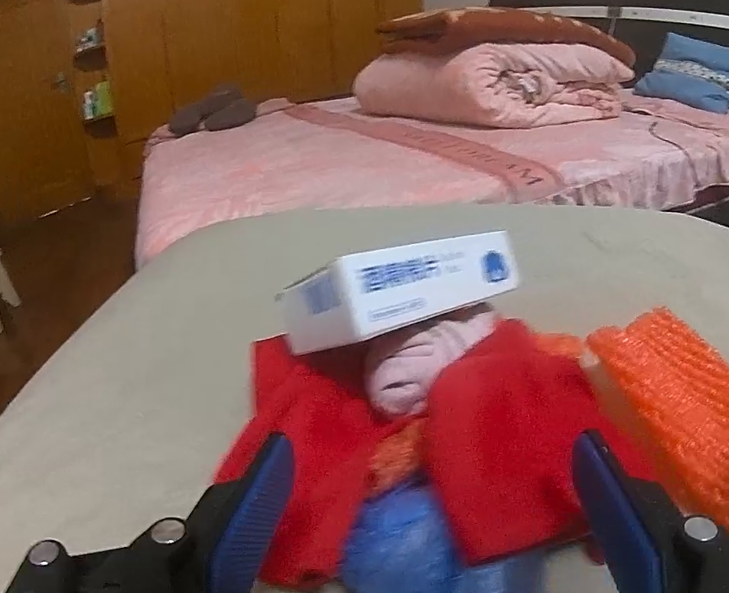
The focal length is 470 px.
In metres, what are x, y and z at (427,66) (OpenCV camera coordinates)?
(0.150, -0.604, 1.121)

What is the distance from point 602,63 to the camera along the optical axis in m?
1.135

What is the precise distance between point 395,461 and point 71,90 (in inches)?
142.11

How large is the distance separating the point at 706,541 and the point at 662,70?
6.443ft

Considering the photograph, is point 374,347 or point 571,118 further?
point 571,118

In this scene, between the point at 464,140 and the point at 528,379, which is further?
the point at 464,140

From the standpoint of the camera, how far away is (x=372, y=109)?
4.715 ft

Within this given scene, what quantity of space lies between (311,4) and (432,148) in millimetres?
2543

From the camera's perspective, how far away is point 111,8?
223.7 centimetres

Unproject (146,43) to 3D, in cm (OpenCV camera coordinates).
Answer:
(-144.8, -159.2, 245.3)

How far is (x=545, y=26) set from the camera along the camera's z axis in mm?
1032

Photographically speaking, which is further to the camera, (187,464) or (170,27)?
(170,27)

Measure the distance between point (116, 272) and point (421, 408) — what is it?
2.038 meters

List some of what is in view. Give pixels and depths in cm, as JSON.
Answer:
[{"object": "blue plastic bag", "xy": [426, 556], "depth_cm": 11.3}]

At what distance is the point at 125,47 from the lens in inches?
94.57

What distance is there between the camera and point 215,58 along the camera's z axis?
8.814 feet

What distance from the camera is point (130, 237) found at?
2205 millimetres

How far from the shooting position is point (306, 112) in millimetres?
1714
